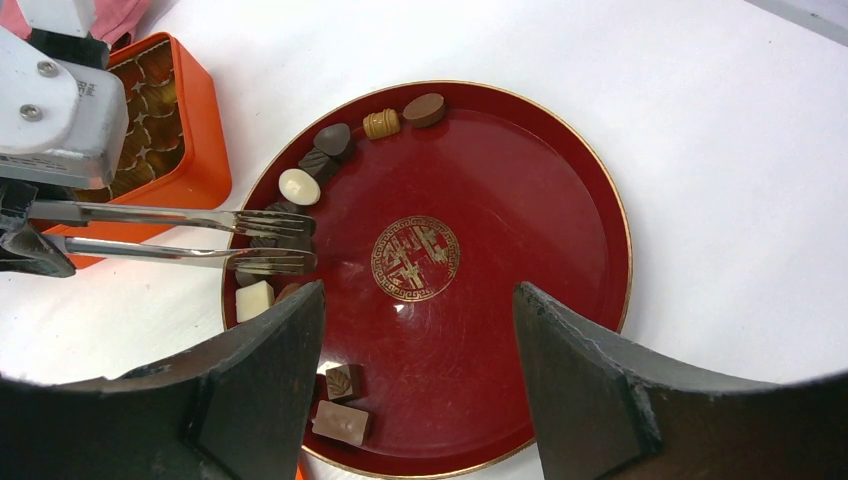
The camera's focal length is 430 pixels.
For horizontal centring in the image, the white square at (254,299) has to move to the right.
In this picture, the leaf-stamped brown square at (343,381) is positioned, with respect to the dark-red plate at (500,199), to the left.
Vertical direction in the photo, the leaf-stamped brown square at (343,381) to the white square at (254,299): up.
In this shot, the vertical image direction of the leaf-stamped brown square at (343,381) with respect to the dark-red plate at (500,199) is down.
